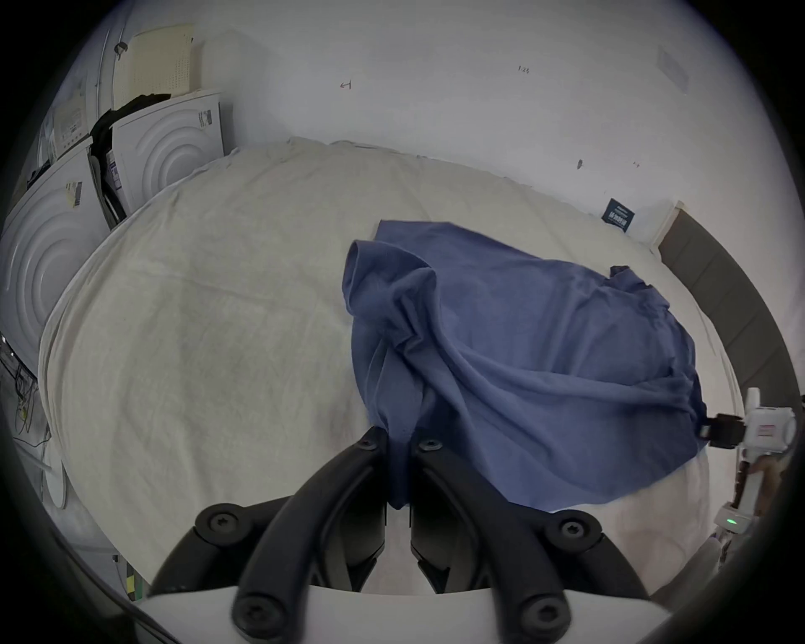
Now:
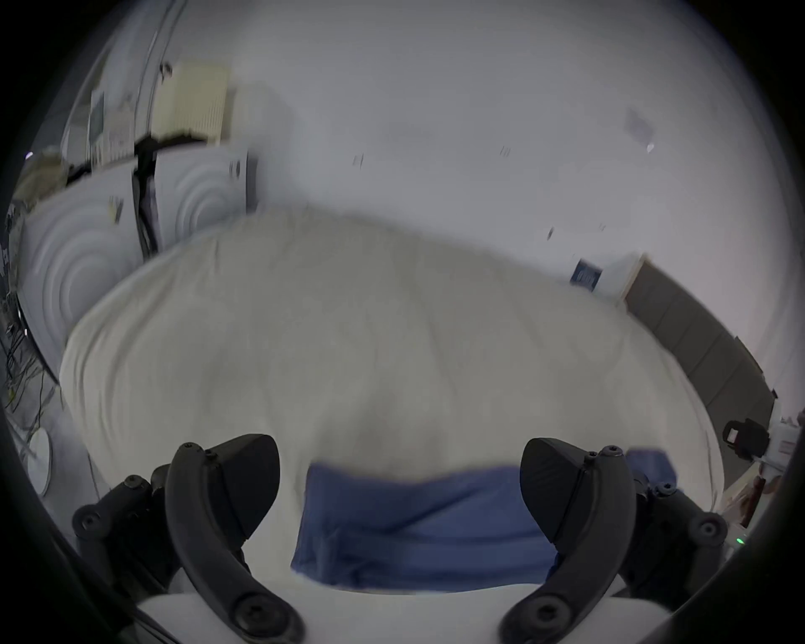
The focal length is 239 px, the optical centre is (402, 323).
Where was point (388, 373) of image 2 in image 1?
hidden
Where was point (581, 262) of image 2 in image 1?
[612, 201]
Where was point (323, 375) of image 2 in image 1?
[267, 346]
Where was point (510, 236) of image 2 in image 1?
[533, 163]
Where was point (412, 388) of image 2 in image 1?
hidden
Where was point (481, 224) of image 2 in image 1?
[499, 148]
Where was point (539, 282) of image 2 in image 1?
[572, 216]
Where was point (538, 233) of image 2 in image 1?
[565, 162]
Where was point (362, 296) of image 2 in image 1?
[343, 221]
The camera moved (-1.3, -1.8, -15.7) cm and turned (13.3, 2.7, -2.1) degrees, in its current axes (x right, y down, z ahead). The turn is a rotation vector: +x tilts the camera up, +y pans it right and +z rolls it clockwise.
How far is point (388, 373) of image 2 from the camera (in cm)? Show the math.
Same point in image 1: hidden, so can't triangulate
Depth by eye ≈ 35.7 cm
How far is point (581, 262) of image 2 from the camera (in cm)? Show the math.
Same point in image 1: (612, 201)
Lens distortion: too large to triangulate
Depth by eye ≈ 101.1 cm
